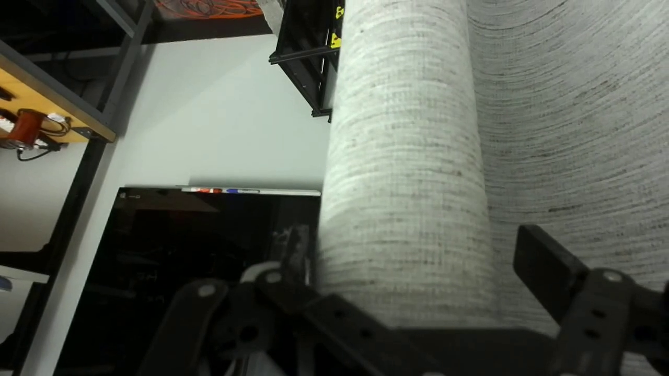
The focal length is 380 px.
Q: Find the distance between the dark screen at pixel 183,261 and the camera.
A: around 1.53 m
Q: Judging by depth only, is pixel 206,27 nearer to the viewer than pixel 180,199?
A: no
Q: Say which is nearer to the lens: pixel 185,233 or pixel 57,163.
A: pixel 185,233
